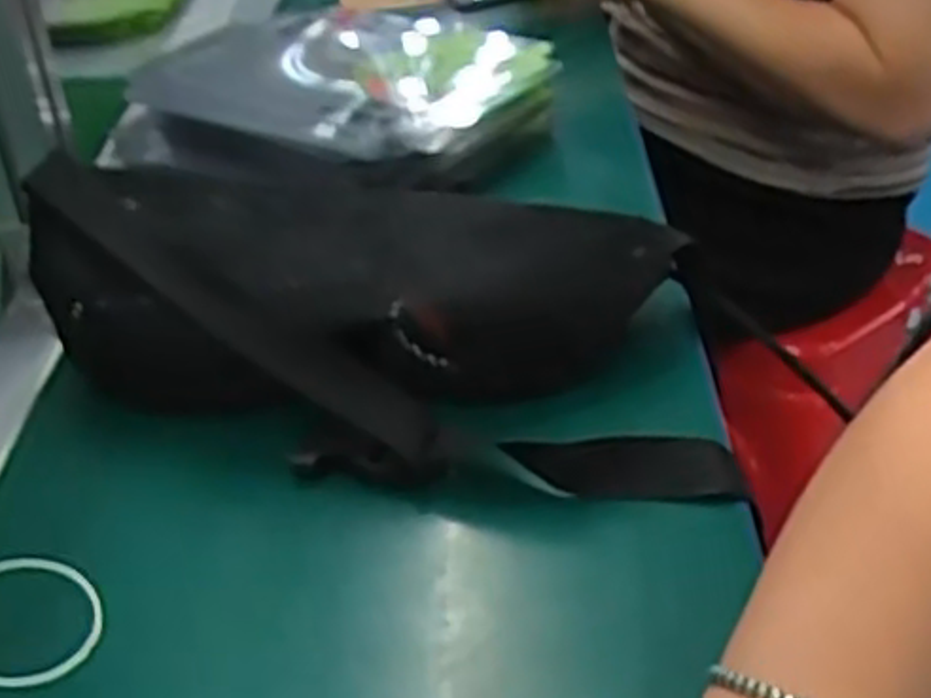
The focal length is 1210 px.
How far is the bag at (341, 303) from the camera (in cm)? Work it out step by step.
Opposite edges: (26, 177), (687, 245)
True size ≈ 28.7 cm
Size in pixels = sqrt((687 - 26)^2 + (245 - 177)^2) = 664 px
Distance from the camera = focal length * true size / size in pixels = 1210 * 28.7 / 664 = 52.3 cm
